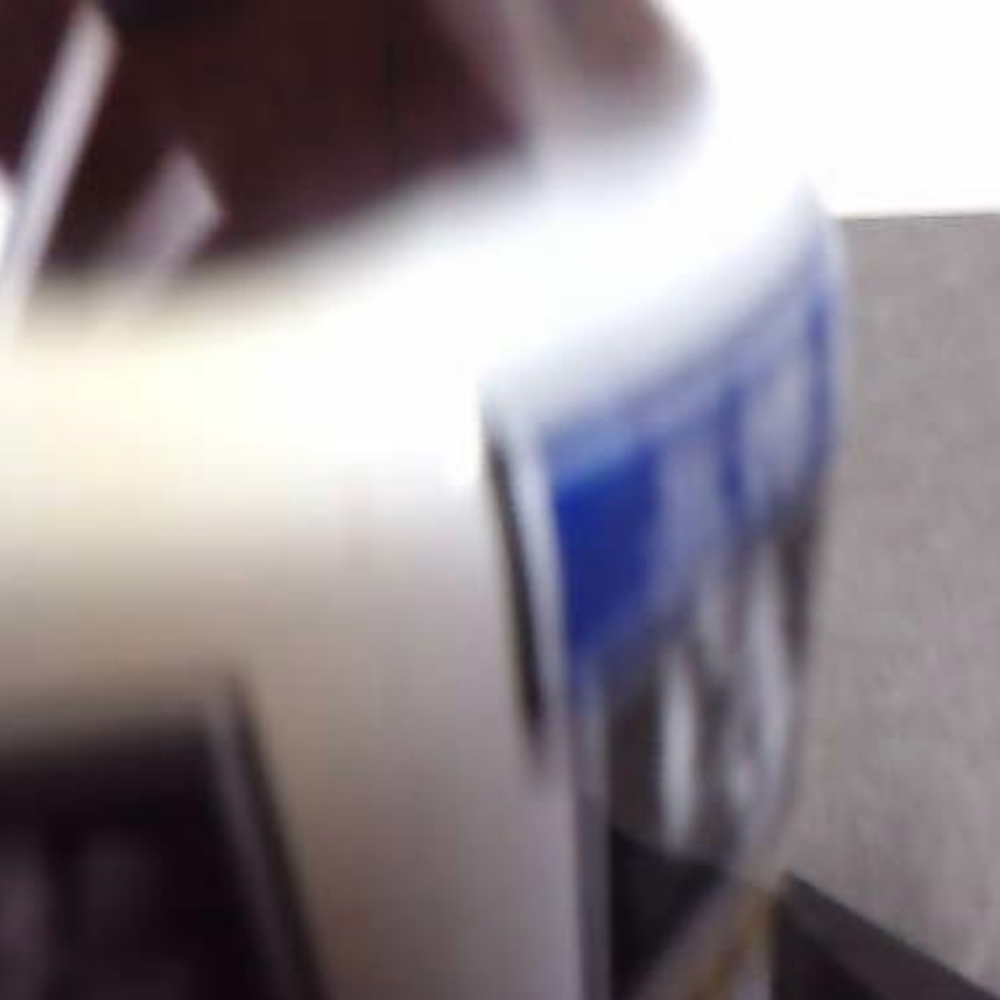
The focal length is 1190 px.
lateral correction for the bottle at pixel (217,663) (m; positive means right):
-0.008
